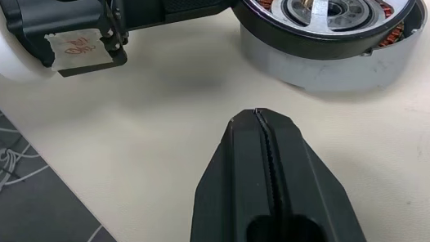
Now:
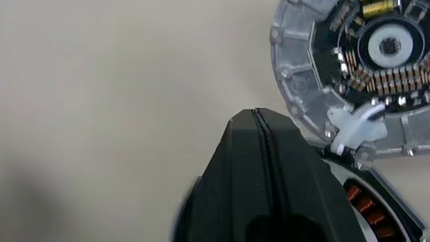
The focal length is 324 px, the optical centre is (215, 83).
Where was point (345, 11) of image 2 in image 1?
out of view
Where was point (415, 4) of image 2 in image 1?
out of view
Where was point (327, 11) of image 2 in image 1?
out of view
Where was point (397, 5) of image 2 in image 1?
out of view
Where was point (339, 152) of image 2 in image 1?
out of view
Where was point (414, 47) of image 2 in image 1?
out of view
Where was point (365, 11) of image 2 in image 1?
out of view
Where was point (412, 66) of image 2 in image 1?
out of view
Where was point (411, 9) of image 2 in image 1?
out of view
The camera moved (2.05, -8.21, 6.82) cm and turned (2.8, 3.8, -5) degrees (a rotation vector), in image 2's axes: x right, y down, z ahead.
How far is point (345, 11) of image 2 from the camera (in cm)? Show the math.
In image 1: out of view, so can't triangulate
Depth ≈ 12.7 cm
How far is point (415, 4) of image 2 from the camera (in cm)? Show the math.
In image 1: out of view, so can't triangulate
Depth ≈ 11.7 cm
